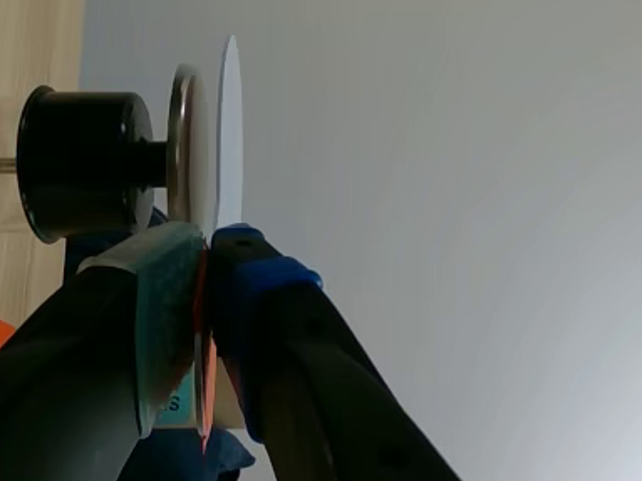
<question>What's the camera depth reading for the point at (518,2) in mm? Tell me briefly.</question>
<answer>842 millimeters.</answer>
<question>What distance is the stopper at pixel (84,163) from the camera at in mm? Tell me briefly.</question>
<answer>Looks like 141 millimeters.</answer>
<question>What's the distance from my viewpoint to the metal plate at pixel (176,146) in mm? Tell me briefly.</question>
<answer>I'd say 138 millimeters.</answer>
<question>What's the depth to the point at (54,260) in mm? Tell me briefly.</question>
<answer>I'd say 500 millimeters.</answer>
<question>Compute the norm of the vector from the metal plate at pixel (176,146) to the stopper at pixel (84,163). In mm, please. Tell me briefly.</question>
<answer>They're about 22 millimeters apart.</answer>
